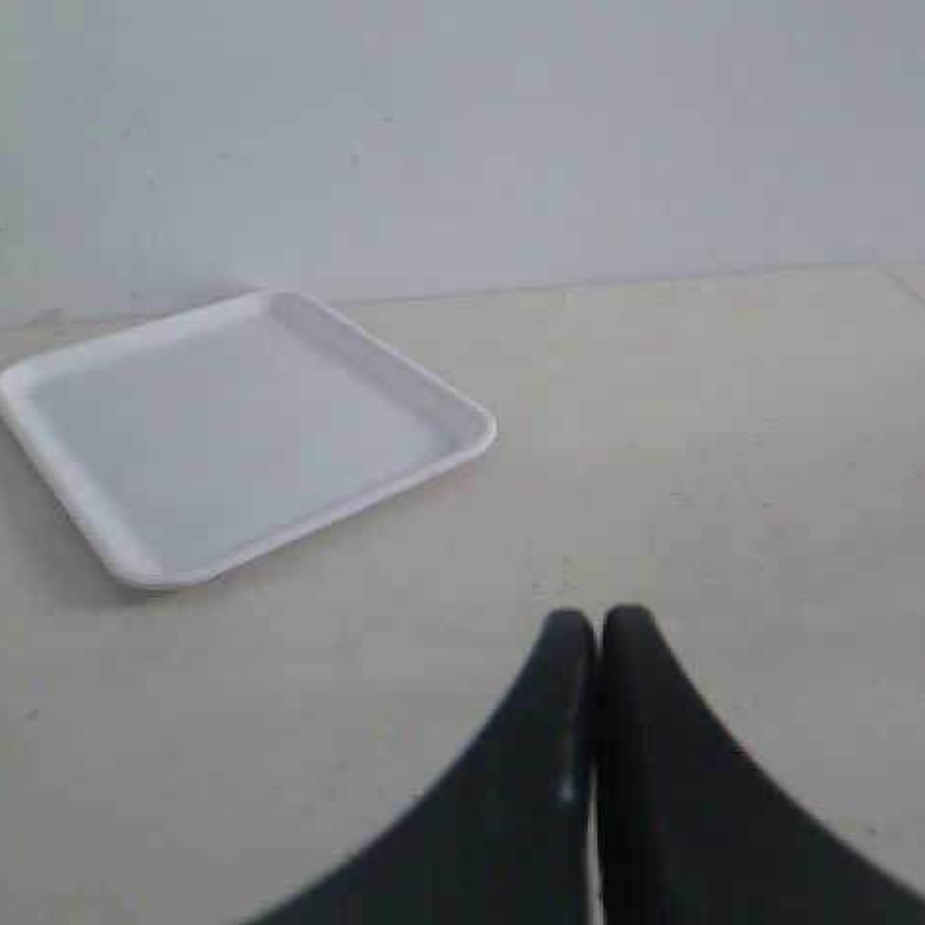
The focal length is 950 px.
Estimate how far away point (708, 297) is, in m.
0.682
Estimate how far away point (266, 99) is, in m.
0.586
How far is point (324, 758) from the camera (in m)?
0.338
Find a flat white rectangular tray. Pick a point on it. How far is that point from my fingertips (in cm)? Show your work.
Where the fingertips would meet: at (600, 673), depth ≈ 12.0 cm
Flat white rectangular tray: at (226, 432), depth ≈ 51.7 cm
Ahead = object depth - fingertip depth = 51.7 - 12.0 = 39.7 cm
Right of the fingertips ≈ -20.5 cm
Down from the fingertips ≈ -2.6 cm
Distance = sqrt(ahead^2 + right^2 + down^2) = sqrt(39.7^2 + (-20.5)^2 + (-2.6)^2) = 44.8 cm
